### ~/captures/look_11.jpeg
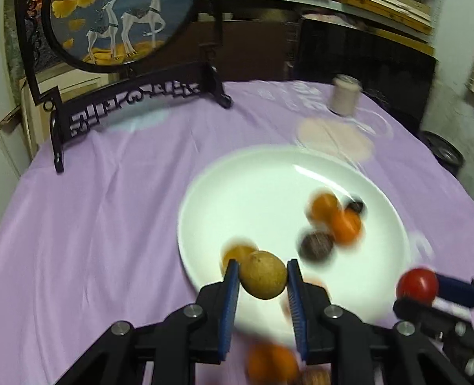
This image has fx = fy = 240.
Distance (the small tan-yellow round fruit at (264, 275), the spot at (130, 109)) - 487 mm.
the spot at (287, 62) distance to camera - 1088 mm.
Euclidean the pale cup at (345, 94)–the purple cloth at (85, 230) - 554 mm.
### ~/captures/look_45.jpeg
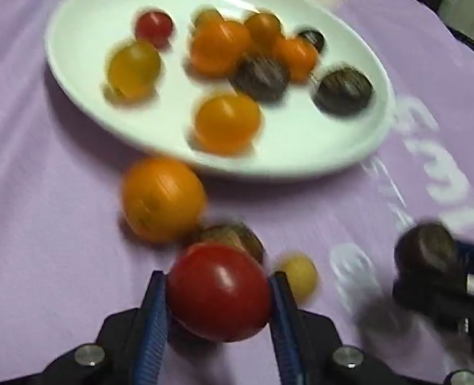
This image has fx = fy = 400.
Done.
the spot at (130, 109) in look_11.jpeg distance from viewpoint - 467 mm.
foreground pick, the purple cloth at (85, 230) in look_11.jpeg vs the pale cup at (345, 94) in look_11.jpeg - The purple cloth.
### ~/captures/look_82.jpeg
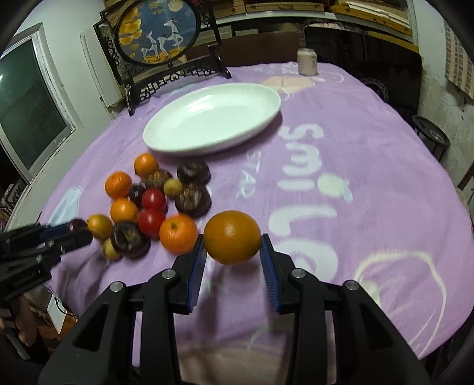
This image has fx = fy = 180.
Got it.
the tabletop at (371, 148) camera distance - 199 mm.
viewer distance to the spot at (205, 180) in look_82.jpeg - 214 mm.
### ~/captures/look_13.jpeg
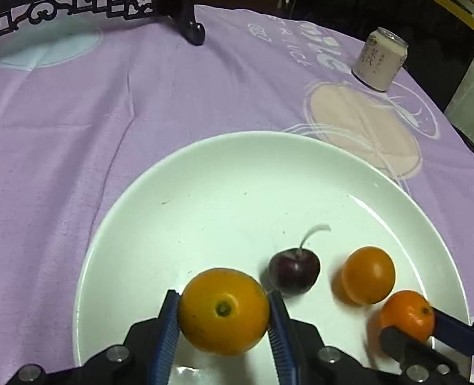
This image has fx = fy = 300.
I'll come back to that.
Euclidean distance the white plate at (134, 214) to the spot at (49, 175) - 90 mm.
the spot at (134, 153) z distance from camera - 212 mm.
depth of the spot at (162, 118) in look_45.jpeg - 239 mm.
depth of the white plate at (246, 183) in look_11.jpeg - 315 mm.
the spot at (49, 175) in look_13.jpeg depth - 186 mm.
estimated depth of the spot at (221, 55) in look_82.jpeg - 1016 mm.
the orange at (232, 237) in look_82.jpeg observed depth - 100 mm.
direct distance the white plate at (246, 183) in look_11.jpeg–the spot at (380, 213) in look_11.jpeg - 180 mm.
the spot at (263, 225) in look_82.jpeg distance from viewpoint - 170 mm.
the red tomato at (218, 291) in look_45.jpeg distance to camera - 102 mm.
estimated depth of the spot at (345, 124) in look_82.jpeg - 243 mm.
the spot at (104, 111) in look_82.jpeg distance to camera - 1136 mm.
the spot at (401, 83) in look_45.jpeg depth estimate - 353 mm.
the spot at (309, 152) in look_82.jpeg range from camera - 220 mm.
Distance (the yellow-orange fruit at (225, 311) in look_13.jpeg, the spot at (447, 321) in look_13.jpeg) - 152 mm.
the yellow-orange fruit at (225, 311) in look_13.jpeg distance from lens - 95 mm.
